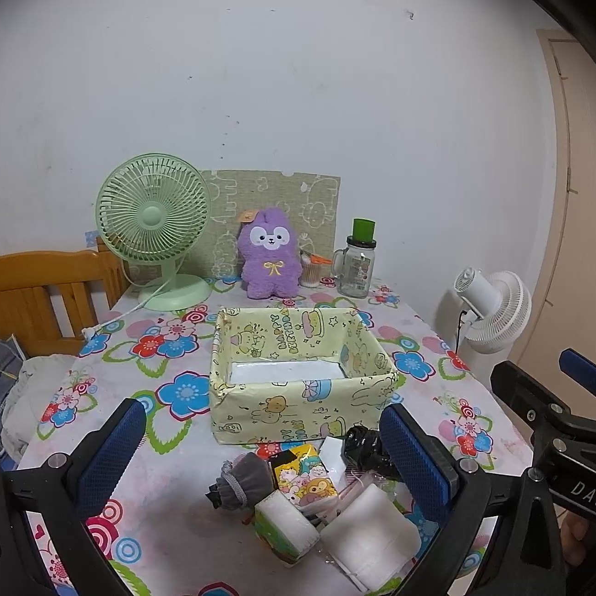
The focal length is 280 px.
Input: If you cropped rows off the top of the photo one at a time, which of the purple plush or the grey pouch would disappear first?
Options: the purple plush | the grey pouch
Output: the purple plush
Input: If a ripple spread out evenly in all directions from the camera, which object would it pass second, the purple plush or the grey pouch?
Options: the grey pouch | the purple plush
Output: the purple plush
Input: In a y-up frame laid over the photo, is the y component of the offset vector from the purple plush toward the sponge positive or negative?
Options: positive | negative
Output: negative
